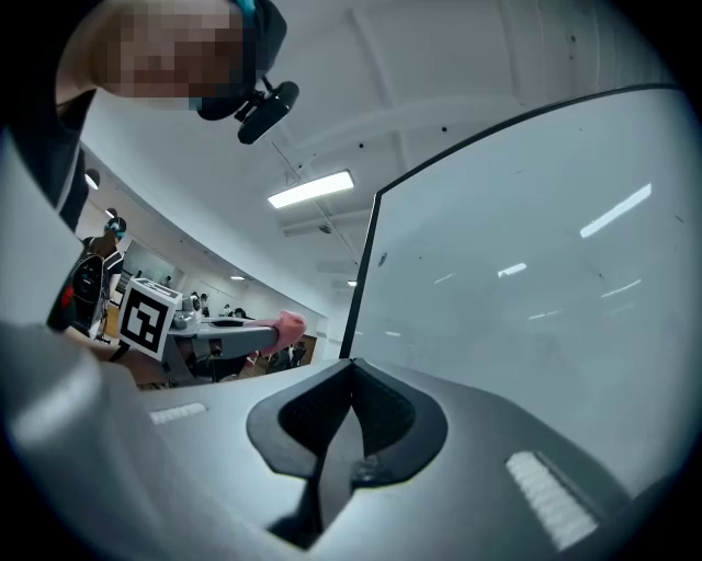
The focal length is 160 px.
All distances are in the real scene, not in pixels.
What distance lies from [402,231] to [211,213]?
3.241 m

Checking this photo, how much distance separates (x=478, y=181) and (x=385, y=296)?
220mm

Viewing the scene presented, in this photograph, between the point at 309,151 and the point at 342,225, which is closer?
the point at 309,151

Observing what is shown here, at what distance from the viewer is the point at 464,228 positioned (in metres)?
0.180

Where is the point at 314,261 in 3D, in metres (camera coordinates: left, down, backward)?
(1.086, -0.470, -4.548)

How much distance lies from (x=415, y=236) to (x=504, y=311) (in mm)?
159

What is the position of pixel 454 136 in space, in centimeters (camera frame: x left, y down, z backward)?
(-120.8, -169.0, -142.6)

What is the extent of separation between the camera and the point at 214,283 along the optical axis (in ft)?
17.209

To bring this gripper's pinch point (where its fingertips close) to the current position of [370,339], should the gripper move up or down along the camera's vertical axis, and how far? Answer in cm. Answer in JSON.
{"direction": "down", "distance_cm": 3.0}

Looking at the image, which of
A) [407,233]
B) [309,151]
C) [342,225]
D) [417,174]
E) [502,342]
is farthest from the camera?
[342,225]

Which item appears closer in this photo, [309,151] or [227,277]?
[309,151]

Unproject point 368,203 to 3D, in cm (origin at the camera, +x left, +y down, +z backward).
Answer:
(-24.9, -125.7, -263.3)

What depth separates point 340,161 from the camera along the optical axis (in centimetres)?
209.8

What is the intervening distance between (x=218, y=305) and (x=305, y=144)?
6406 millimetres

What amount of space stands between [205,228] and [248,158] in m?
1.350

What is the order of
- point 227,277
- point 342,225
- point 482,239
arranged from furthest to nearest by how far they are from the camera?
1. point 227,277
2. point 342,225
3. point 482,239

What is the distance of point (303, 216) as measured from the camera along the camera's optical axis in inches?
122.92

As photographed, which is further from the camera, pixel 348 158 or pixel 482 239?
pixel 348 158

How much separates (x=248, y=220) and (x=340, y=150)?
6.999ft

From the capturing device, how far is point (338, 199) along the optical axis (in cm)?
270.6

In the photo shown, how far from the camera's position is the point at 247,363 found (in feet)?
0.700

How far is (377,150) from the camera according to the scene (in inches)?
73.04

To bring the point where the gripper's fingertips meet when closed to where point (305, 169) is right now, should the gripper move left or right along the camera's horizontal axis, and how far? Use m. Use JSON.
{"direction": "left", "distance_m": 0.739}

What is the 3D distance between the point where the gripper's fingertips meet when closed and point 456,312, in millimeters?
121

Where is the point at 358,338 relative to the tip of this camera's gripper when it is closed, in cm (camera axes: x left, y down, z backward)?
(-1.4, 3.4, -12.6)

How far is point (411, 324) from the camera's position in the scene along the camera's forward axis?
18.2cm

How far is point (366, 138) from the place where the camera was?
1740 millimetres
